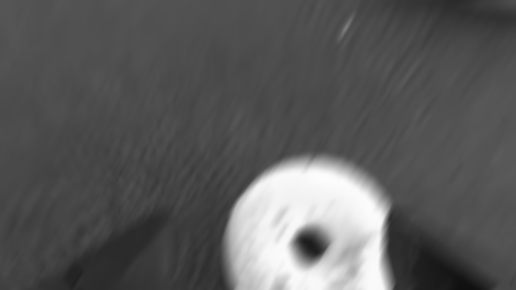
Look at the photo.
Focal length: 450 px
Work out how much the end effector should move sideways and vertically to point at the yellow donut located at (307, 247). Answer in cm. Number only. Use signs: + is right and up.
+0.9, -1.2

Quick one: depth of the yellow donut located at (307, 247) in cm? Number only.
12.3

